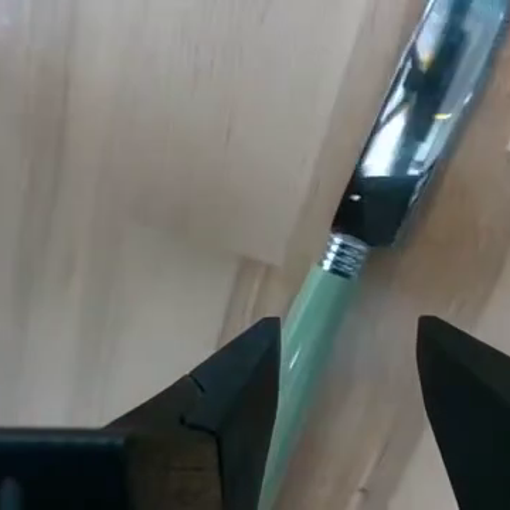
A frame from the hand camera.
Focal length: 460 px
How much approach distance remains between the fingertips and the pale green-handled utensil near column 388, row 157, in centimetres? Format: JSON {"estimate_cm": 2}
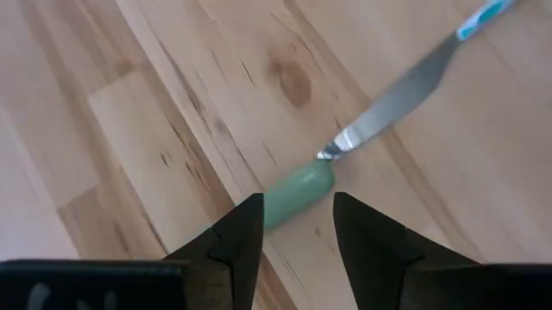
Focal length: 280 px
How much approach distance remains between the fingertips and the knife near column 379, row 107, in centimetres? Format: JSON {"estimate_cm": 6}
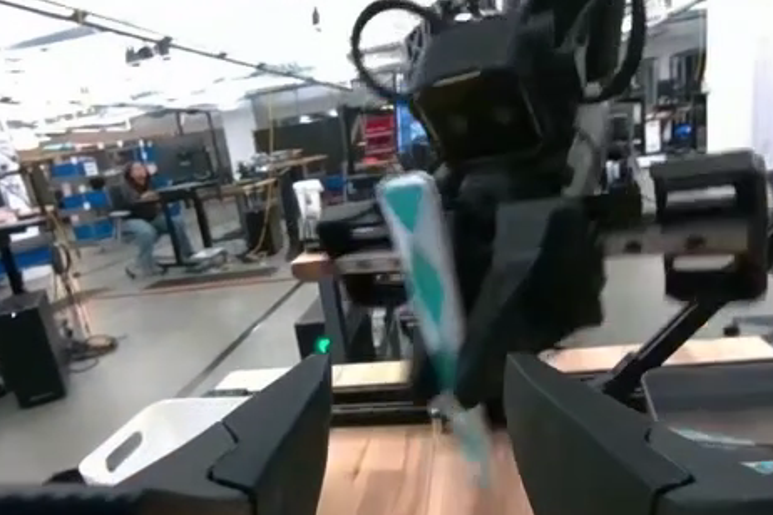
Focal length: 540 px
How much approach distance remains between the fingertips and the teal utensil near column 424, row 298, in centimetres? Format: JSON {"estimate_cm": 7}
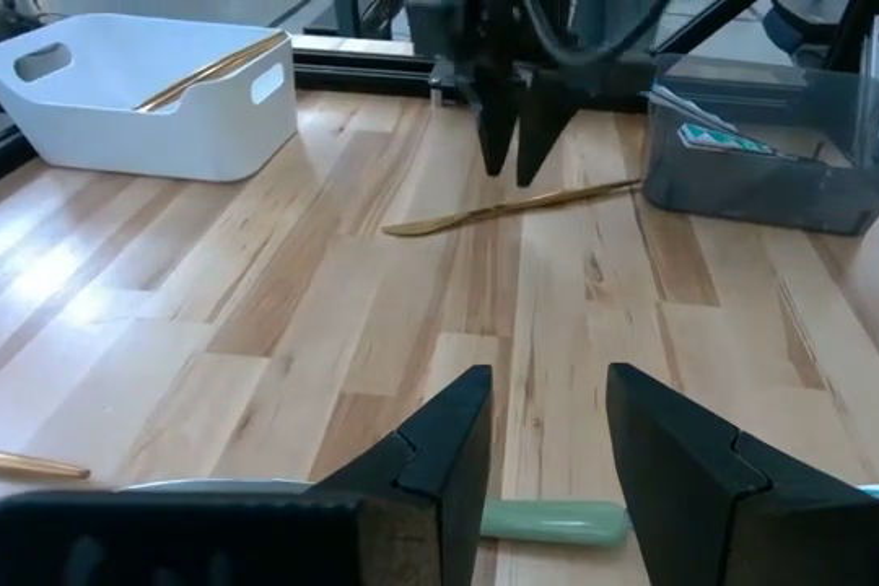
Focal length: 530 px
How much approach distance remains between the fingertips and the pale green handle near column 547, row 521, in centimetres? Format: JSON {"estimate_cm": 8}
